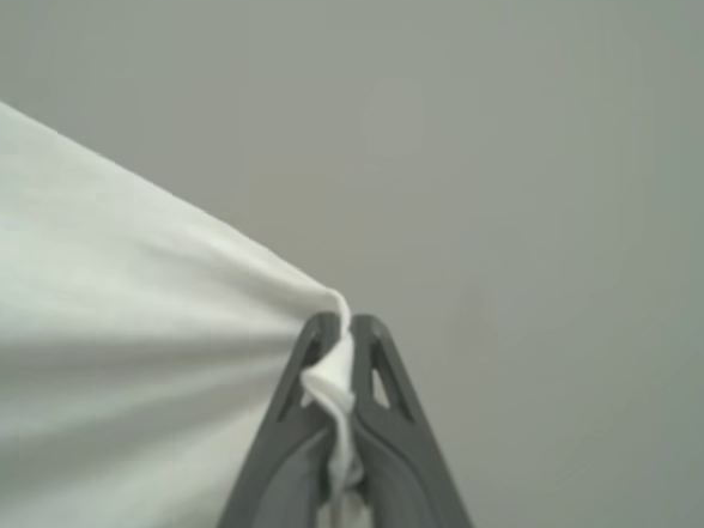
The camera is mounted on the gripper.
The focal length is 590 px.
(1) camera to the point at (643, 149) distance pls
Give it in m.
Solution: It's roughly 0.424 metres from the lens.
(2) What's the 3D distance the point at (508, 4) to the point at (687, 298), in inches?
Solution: Best guess: 10.0 inches.
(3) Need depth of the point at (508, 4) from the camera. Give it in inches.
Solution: It's 16.1 inches away.
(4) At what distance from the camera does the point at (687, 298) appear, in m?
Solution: 0.452 metres.
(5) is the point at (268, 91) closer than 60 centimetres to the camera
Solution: Yes.
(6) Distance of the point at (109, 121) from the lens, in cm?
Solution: 47.9 centimetres.
